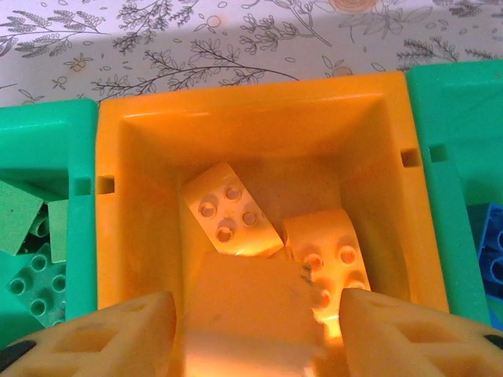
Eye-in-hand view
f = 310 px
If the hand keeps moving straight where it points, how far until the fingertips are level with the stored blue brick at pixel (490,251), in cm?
about 6.0 cm
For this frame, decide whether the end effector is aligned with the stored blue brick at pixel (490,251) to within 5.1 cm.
no
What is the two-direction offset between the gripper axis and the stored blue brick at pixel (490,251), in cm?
right by 12.4 cm, down by 2.6 cm
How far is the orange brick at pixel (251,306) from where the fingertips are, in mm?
about 2 mm
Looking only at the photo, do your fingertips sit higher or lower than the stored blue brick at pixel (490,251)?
lower
